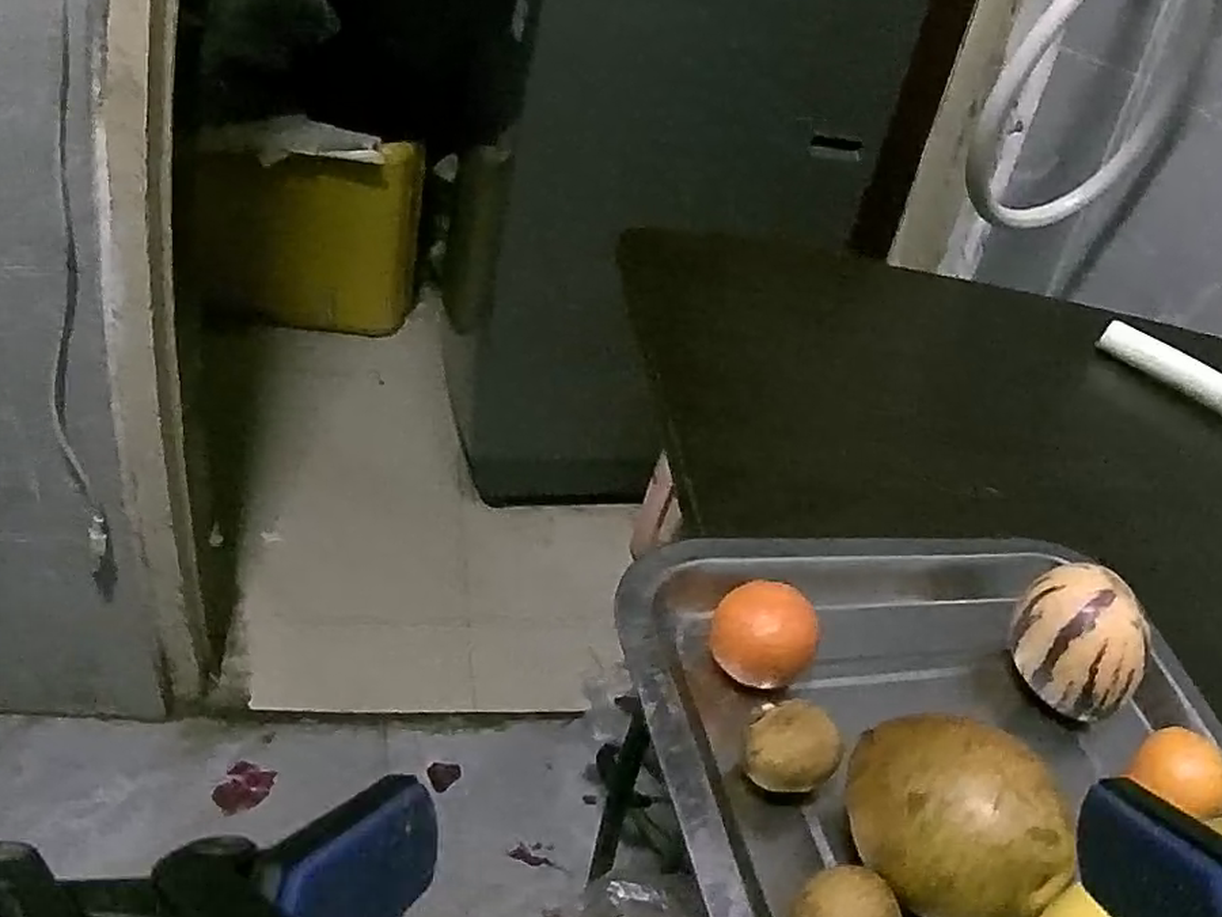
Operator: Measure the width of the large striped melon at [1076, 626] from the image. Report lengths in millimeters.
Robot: About 51 mm.
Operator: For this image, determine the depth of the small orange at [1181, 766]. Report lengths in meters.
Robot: About 0.301 m.
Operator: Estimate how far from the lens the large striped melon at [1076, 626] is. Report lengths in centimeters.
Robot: About 32.7 cm.
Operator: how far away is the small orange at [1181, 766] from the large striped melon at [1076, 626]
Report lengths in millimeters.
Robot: About 60 mm.
